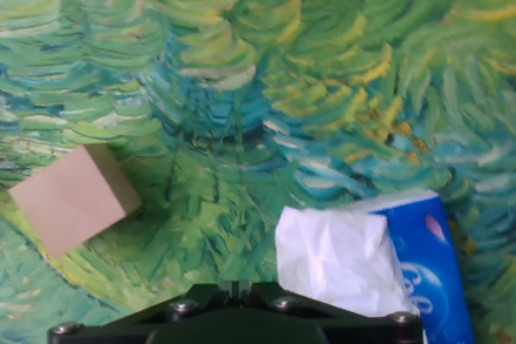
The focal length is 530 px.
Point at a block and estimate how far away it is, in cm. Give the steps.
Pixel: (79, 195)
Opposite edges: (31, 225), (121, 170)
Size in the image = sqrt((121 - 31)^2 + (225 - 170)^2) = 105 px
Actual size: about 7.6 cm
Distance = focal length * actual size / size in the image = 530 * 7.6 / 105 = 38.4 cm
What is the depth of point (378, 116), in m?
0.426
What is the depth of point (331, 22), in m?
0.427
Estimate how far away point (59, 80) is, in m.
0.427
